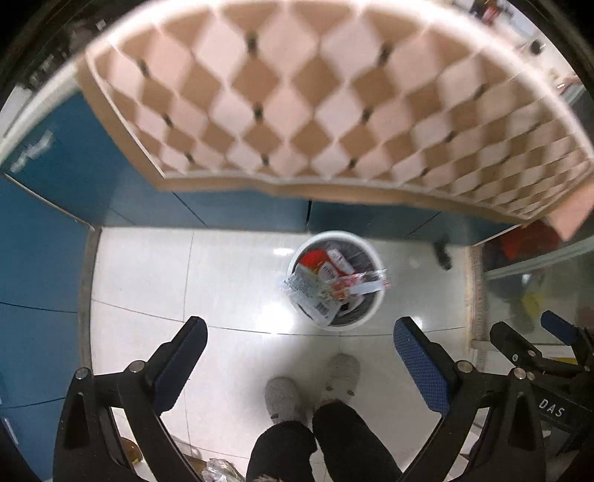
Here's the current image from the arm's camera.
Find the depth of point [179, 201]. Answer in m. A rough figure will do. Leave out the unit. 0.52
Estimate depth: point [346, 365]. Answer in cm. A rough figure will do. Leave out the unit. 67
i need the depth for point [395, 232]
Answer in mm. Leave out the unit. 689
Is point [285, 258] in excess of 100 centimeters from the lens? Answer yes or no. no
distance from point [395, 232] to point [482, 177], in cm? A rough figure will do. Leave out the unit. 43
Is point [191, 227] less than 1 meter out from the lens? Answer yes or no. yes
